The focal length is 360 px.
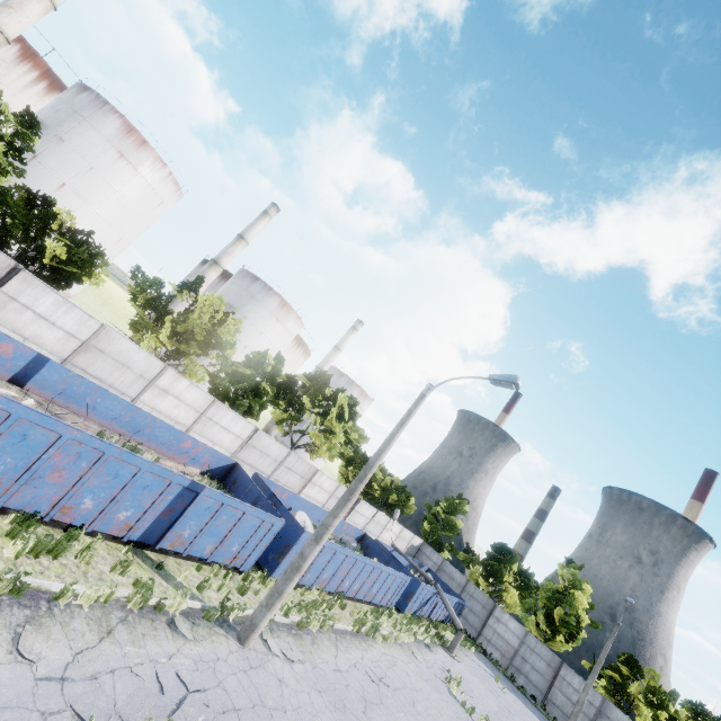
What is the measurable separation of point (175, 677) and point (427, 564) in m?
34.7

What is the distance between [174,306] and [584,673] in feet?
338

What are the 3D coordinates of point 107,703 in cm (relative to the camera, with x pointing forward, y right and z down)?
(592, -415, 564)

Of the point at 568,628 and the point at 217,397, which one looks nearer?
the point at 217,397

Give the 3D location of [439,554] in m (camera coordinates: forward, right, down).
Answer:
(36.91, 8.13, 19.89)

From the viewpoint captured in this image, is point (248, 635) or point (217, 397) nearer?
point (248, 635)

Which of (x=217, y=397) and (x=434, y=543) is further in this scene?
(x=434, y=543)

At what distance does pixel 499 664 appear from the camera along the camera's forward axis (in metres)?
30.1

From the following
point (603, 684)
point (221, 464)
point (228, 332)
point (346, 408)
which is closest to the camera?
point (221, 464)

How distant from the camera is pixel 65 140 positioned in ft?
109

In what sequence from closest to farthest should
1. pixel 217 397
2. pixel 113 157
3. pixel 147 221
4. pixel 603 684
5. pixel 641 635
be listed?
pixel 217 397
pixel 603 684
pixel 113 157
pixel 147 221
pixel 641 635

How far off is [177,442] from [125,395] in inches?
126

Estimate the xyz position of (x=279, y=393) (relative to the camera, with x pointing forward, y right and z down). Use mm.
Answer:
(27641, -6176, 2548)

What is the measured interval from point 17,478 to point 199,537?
16.8ft

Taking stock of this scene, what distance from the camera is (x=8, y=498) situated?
7.62m

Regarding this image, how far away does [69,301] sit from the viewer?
41.4 feet

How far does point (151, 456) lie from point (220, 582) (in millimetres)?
4551

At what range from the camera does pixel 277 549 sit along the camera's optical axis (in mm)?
14297

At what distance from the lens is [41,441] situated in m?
7.71

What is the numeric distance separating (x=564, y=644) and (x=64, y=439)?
41.1 meters

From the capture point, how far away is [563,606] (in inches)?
1293

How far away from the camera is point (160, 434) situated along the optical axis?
13648mm

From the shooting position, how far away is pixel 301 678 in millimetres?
10156
